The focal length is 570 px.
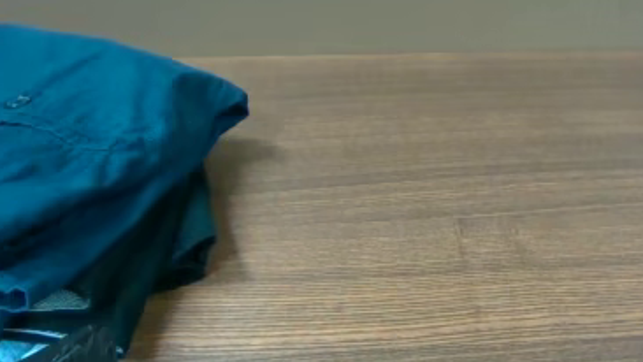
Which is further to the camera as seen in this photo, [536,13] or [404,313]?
[536,13]

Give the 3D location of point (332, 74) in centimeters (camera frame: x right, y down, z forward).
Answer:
(1.3, -10.5, 56.3)

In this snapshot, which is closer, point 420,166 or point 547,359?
point 547,359

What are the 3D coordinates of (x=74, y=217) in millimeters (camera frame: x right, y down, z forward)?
(-114, 16, 286)

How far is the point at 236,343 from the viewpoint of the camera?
1.001ft

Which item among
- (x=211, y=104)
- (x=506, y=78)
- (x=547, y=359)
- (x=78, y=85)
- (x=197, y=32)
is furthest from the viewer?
(x=197, y=32)

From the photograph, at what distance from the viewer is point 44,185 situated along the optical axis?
11.33 inches

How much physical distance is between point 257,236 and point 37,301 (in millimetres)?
141

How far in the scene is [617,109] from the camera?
1.573ft

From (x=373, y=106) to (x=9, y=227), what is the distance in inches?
12.40

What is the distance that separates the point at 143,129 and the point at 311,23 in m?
0.294

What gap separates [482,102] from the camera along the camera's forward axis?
501 mm

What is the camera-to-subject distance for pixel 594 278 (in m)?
0.320

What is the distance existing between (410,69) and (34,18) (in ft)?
1.247

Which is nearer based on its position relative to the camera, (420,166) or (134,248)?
(134,248)

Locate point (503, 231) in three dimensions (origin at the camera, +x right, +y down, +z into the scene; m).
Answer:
(0.118, 0.032, 0.359)

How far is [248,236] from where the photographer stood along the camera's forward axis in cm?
37.4

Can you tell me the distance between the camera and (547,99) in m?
0.501

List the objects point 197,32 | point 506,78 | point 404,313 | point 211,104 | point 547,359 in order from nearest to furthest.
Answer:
1. point 547,359
2. point 404,313
3. point 211,104
4. point 506,78
5. point 197,32

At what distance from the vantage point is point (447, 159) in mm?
432

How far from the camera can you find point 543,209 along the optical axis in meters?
0.374

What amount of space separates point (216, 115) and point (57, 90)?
98 millimetres

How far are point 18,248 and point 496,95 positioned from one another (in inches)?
15.65
